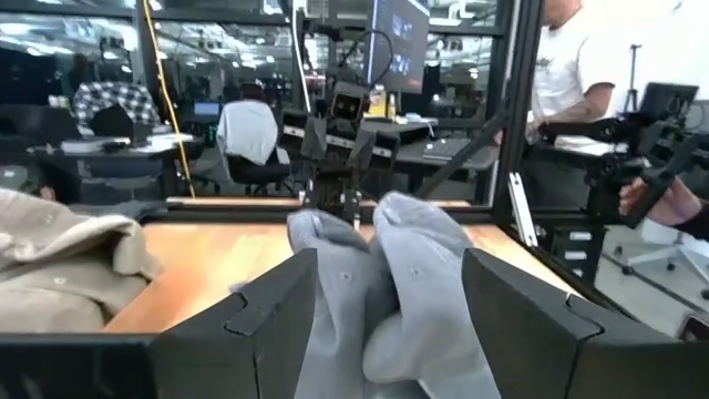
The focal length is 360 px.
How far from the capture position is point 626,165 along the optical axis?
73.1 cm

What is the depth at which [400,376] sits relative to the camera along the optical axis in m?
0.207

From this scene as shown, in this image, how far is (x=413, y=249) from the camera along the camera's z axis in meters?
0.218

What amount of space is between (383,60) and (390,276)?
124.3cm

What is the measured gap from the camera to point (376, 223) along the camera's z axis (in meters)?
0.252

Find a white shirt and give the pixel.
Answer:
(565, 67)

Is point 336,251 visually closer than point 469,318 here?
No

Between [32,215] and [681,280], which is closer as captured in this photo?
[32,215]

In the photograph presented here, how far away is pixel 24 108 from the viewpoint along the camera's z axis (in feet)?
6.592

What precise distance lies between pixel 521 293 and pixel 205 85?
3811 millimetres

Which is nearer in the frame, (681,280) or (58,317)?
(58,317)

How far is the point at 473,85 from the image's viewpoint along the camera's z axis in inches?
138.25

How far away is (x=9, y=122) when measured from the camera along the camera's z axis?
6.596 feet

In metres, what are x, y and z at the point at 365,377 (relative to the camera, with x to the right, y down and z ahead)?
(0.004, 0.102, 0.209)

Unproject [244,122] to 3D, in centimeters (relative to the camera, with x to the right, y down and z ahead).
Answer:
(-99.2, -70.3, 312.8)

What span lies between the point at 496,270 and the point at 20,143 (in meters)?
2.529

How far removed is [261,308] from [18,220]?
0.391 metres

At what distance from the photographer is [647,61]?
2958 mm
